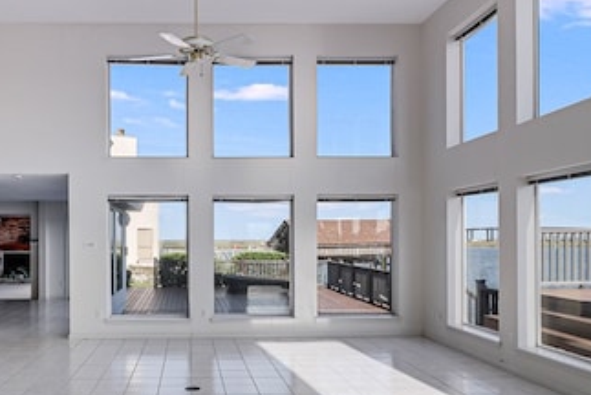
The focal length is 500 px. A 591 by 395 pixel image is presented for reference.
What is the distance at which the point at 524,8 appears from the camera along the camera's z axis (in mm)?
5807

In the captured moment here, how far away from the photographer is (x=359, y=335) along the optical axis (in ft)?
23.8

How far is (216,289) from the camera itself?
7.06 meters

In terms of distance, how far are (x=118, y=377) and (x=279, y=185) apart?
3650 mm

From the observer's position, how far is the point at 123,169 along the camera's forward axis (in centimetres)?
679

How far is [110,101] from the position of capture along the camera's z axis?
273 inches

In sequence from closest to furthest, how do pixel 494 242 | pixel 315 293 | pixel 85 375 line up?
pixel 85 375
pixel 494 242
pixel 315 293

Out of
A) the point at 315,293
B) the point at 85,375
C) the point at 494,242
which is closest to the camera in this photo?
the point at 85,375

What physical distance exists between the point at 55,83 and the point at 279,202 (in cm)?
360

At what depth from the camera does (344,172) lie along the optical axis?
750 cm

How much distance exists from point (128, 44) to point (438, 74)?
13.9 feet

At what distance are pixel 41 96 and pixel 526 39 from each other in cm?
586

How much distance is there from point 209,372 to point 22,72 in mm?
4912

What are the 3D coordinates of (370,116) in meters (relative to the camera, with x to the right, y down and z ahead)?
(0.98, -1.13, 7.75)

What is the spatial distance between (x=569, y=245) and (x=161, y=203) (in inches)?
192

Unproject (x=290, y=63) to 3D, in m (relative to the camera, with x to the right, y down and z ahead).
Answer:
(-0.17, -1.89, 7.53)

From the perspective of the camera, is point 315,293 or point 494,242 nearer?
point 494,242

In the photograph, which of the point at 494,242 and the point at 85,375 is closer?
the point at 85,375

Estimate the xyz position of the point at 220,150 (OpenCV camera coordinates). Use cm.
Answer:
(-114, -64, 717)

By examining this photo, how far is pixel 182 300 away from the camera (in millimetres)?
7076

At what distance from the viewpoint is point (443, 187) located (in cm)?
710

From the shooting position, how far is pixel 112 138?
6885mm

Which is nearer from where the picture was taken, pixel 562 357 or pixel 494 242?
pixel 562 357
